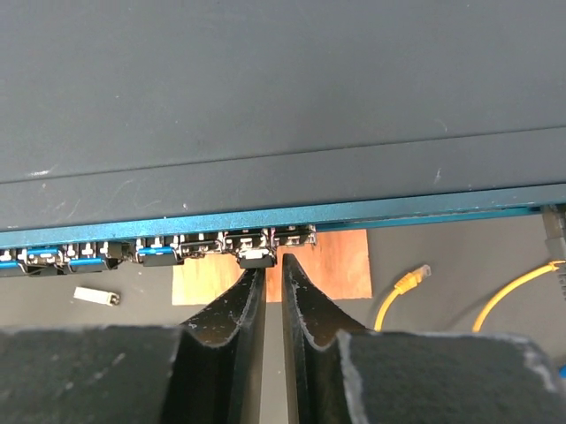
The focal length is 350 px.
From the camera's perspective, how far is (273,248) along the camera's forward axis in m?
0.111

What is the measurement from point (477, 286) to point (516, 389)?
0.379 metres

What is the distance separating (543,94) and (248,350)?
0.347 feet

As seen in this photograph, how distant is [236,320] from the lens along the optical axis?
0.081 meters

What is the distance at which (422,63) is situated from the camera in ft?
0.337

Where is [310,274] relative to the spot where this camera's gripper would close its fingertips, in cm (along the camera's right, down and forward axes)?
(3.4, 4.5, 22.9)

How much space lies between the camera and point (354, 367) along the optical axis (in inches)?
1.29

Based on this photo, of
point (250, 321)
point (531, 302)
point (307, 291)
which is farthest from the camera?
point (531, 302)

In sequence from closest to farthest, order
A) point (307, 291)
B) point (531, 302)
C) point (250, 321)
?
point (250, 321)
point (307, 291)
point (531, 302)

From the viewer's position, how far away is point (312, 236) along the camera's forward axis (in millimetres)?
107

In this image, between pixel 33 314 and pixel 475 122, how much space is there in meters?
0.512

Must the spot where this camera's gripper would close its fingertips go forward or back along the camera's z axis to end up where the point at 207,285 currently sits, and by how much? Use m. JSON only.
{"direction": "forward", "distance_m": 0.241}

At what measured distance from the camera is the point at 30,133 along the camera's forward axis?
11.2cm

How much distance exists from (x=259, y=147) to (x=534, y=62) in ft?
0.274

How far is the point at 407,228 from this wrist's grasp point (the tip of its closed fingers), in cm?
27.2

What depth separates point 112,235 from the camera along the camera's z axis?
0.104 metres

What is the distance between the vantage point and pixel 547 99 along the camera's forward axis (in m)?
0.097

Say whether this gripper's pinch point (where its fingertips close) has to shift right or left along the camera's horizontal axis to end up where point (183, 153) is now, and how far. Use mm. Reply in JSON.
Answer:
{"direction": "left", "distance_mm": 26}

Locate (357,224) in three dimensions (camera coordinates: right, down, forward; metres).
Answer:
(0.028, 0.004, 0.131)

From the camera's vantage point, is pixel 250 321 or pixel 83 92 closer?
pixel 250 321

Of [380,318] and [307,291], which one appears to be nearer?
[307,291]

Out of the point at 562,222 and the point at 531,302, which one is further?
the point at 531,302

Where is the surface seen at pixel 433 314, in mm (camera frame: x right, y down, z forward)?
(158, 103, 359)

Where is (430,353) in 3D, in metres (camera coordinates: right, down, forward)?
(0.014, 0.014, 0.033)

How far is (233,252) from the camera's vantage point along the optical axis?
0.113 m

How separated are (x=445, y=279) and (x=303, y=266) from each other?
150mm

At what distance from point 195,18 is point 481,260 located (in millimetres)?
365
